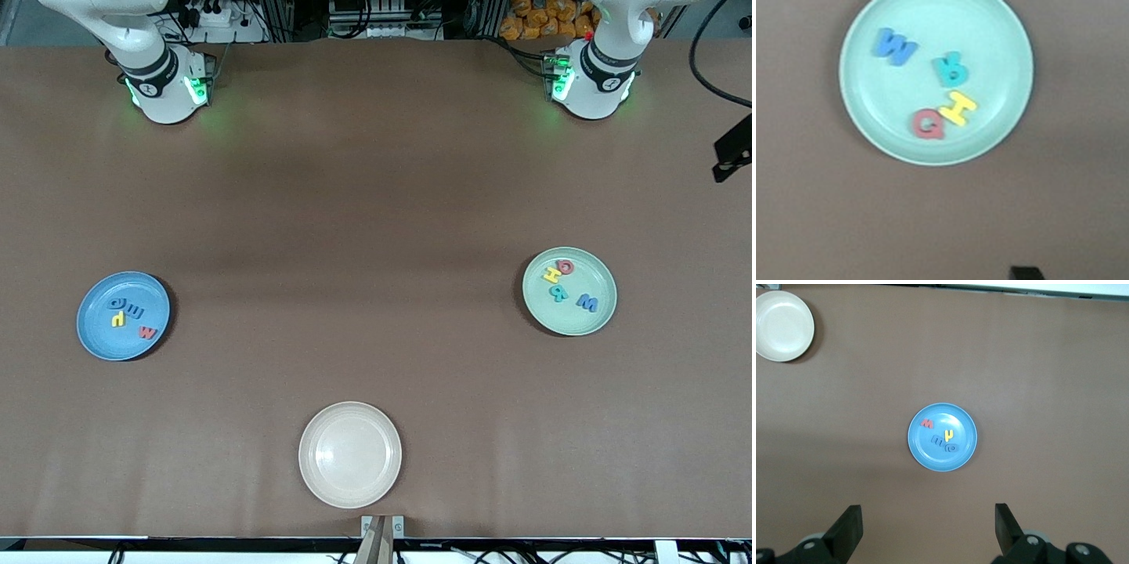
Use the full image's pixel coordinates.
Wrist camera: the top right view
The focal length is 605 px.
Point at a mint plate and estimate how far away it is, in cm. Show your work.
Location: (991, 30)
Edge pixels: (839, 70), (1033, 70)
Apparent span = 1033 - 839 = 194 px
Physical span ≈ 20.1 cm
Distance from the camera = focal length * physical span / apparent span = 605 * 20.1 / 194 = 62.7 cm
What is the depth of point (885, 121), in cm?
65.4
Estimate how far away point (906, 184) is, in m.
0.67
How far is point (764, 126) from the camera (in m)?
0.66
